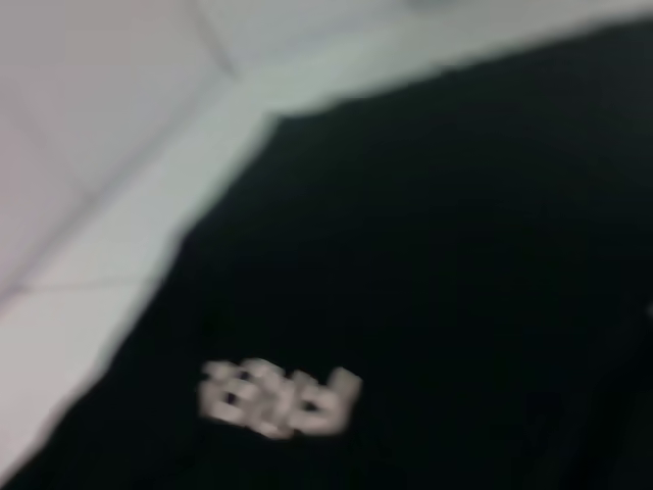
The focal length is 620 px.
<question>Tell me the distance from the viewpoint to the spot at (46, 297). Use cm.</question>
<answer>78.3cm.</answer>
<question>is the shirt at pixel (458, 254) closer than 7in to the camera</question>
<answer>No.</answer>
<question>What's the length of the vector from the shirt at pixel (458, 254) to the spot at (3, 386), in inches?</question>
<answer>20.1in.</answer>
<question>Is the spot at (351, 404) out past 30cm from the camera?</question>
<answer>Yes.</answer>
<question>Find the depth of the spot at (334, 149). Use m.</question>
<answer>0.690m.</answer>
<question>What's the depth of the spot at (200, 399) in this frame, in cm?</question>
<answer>47.6cm.</answer>
